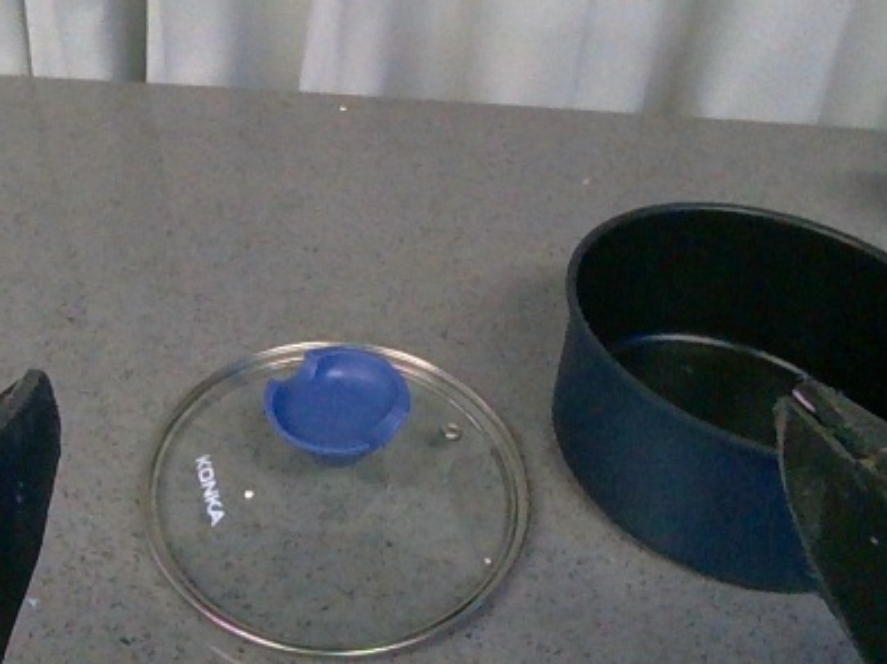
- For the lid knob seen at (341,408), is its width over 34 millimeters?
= yes
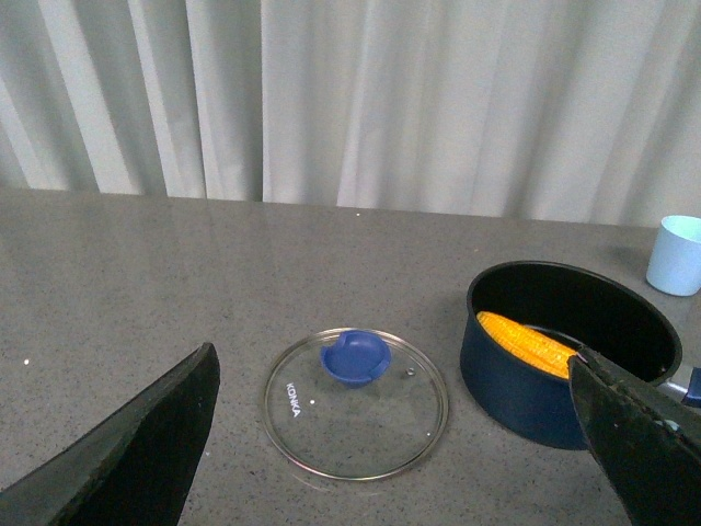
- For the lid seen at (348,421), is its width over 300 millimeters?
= no
